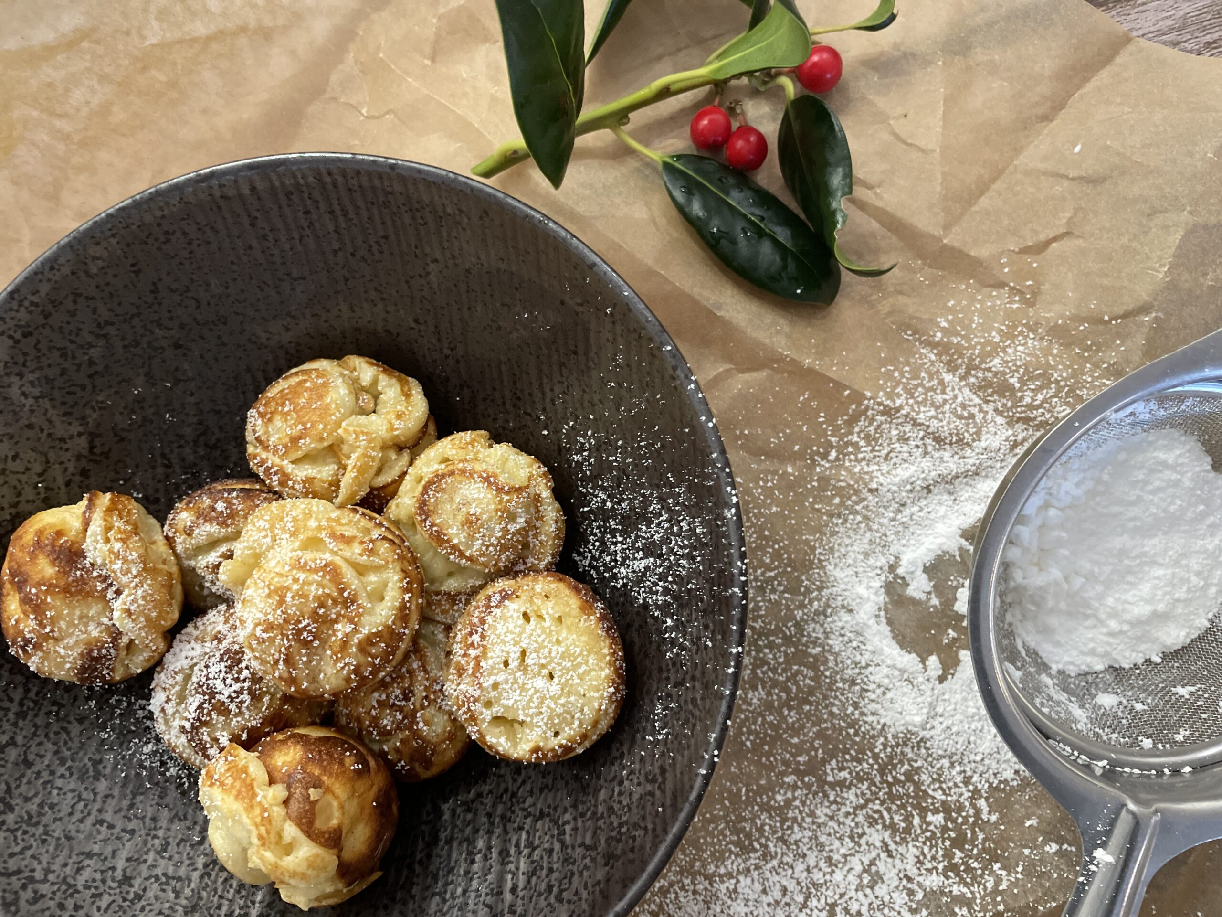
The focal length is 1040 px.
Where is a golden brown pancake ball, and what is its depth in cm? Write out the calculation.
Pixel: (323, 596)
Edge pixels: (264, 507), (376, 676)
Size in pixels = √((376 - 264)² + (676 - 507)²) = 203 px
Real size ≈ 4.2 cm
Depth = focal length × real size / size in pixels = 1040 × 4.2 / 203 = 21.5 cm
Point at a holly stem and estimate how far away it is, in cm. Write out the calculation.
Pixel: (603, 116)
Edge pixels: (470, 170), (705, 72)
Size in pixels = √((705 - 470)² + (170 - 72)²) = 255 px
Real size ≈ 6.6 cm
Depth = focal length × real size / size in pixels = 1040 × 6.6 / 255 = 26.9 cm
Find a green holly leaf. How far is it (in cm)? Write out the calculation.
Pixel: (819, 171)
Edge pixels: (797, 98), (849, 271)
Size in pixels = √((849 - 797)² + (271 - 98)²) = 181 px
Real size ≈ 4.5 cm
Depth = focal length × real size / size in pixels = 1040 × 4.5 / 181 = 25.9 cm
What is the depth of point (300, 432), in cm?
23.3
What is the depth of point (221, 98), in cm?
27.8
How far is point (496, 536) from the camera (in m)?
0.23
